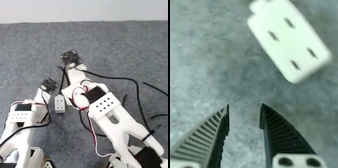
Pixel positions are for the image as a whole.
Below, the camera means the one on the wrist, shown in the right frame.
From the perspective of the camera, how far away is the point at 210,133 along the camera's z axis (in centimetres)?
9.5

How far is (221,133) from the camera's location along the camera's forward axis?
0.102 metres

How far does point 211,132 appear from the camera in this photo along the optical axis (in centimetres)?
9.6

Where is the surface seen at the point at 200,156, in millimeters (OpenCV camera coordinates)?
(-25, 34, 80)

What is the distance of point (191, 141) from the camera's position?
8.8 cm

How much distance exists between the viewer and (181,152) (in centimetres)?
8.2

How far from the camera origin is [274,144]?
8.4 centimetres

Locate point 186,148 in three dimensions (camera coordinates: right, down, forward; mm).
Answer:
(-34, 32, 85)

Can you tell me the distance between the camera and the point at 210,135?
9.3 centimetres

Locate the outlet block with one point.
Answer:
(289, 37)

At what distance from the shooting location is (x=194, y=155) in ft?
0.264
